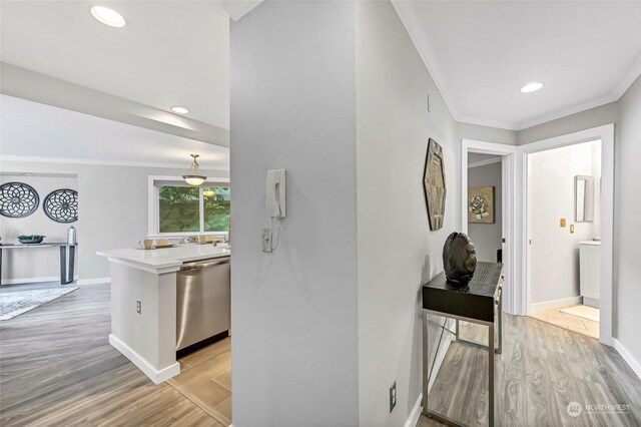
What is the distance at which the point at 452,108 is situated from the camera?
2.79 m

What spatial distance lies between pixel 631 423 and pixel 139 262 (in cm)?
353

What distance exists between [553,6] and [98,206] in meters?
6.90

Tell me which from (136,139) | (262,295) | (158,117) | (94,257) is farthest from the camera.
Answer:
(94,257)

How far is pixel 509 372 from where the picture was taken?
224 centimetres

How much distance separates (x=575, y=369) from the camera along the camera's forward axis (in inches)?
89.3

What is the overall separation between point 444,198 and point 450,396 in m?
1.53

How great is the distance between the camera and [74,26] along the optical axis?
64.0 inches

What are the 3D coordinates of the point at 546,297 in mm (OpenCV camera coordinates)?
(2998, 1110, 3662)

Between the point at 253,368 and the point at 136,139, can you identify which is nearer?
the point at 253,368

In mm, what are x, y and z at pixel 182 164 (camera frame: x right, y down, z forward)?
(-2968, -1047, 5945)

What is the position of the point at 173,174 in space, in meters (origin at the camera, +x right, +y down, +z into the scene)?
(-3.21, -0.84, 6.04)

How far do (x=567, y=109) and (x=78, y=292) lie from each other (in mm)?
7432

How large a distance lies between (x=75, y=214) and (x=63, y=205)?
26cm

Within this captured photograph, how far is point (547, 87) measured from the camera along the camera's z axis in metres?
2.45

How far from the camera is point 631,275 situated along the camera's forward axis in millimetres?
2312

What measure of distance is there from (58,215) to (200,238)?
4.16 m

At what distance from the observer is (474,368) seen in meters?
2.31

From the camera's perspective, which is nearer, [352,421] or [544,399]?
[352,421]

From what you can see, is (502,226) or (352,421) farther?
(502,226)

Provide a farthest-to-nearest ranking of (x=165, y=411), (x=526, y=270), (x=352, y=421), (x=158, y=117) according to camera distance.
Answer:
(x=526, y=270) → (x=158, y=117) → (x=165, y=411) → (x=352, y=421)

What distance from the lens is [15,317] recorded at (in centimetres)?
352

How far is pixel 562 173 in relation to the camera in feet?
12.4
